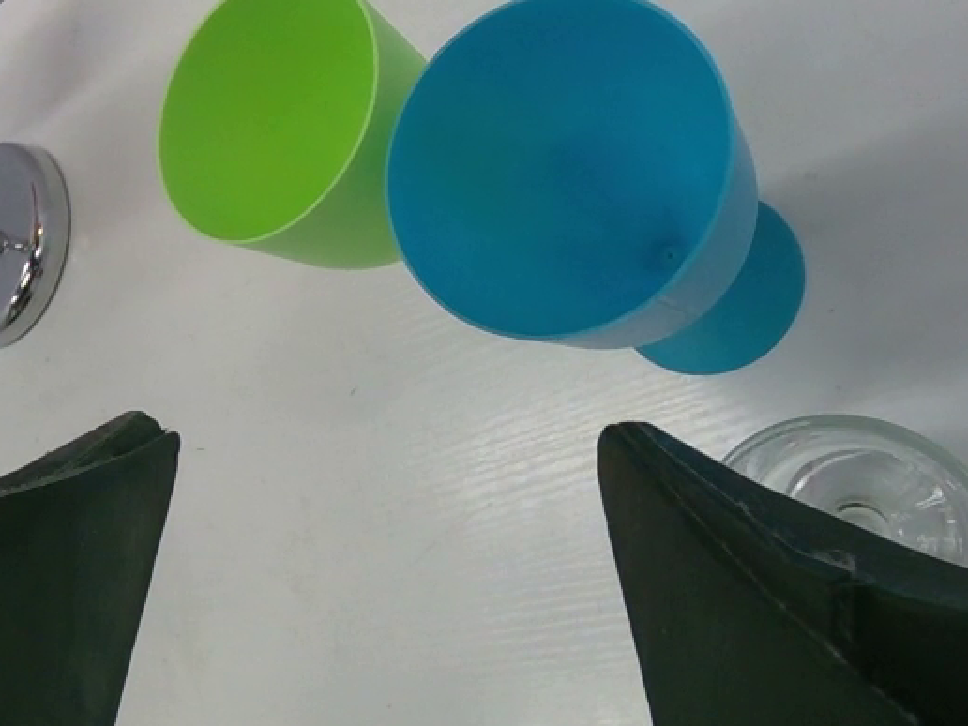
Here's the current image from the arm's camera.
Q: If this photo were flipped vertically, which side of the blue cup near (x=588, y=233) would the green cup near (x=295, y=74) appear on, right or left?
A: left
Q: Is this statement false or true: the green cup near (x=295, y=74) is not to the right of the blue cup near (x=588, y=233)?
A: true
